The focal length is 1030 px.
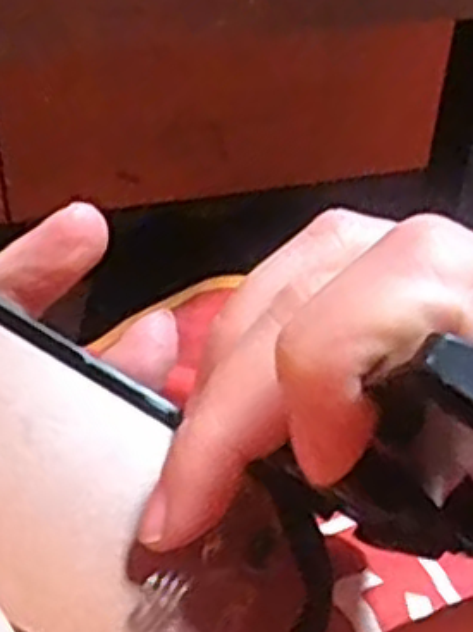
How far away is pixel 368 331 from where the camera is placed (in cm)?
13.1

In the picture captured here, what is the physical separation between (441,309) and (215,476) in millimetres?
48

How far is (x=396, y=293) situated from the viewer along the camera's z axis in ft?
0.429

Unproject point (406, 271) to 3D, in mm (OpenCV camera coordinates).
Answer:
(22, -6, 132)

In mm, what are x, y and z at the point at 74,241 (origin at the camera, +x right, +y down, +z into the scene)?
(-28, -13, 184)

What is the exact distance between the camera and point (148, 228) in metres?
1.402

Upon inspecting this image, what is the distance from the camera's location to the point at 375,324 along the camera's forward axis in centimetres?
13.1

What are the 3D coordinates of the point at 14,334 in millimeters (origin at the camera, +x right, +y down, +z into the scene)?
(-39, 4, 184)

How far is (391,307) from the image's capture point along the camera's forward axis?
13.1cm

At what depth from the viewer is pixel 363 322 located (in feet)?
0.429

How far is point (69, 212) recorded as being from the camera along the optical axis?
0.184 meters

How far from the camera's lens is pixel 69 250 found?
184 mm

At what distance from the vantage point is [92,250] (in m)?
0.185
